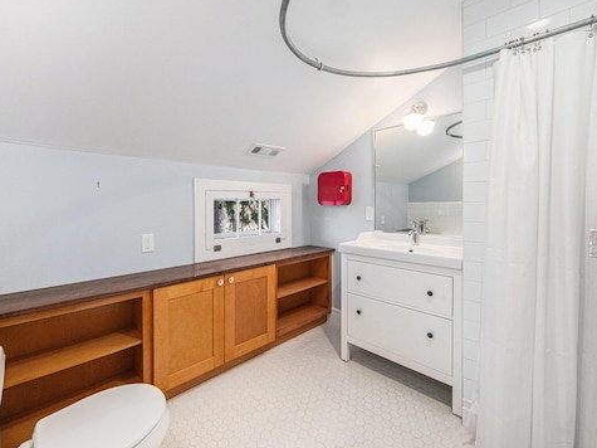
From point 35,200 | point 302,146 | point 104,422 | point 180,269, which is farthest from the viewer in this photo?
point 302,146

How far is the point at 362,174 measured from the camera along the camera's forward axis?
107 inches

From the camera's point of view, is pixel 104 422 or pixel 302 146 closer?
pixel 104 422

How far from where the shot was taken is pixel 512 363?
4.37 ft

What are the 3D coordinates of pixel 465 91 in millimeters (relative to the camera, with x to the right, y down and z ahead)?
(900, -726, 1586)

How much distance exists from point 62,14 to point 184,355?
5.88ft

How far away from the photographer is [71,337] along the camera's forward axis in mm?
1586

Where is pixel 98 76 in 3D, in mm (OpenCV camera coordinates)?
(-967, -714, 1299)

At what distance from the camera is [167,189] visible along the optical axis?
2009mm

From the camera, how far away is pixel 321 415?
167 centimetres

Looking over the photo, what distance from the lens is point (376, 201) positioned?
263 cm

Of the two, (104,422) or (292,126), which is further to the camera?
(292,126)

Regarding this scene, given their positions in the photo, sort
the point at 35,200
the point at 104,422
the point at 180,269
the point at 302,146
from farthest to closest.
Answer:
the point at 302,146 → the point at 180,269 → the point at 35,200 → the point at 104,422

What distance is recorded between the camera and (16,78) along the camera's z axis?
46.4 inches

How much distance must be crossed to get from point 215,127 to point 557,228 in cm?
187

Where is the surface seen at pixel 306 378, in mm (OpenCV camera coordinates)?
(41, 1040, 2001)

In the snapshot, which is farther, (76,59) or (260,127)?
(260,127)

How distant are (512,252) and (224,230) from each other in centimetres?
193

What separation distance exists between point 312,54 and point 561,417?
2089 millimetres

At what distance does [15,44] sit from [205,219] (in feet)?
4.59

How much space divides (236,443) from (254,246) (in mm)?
1451

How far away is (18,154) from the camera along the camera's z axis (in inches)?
55.9

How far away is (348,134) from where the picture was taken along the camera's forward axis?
256 cm
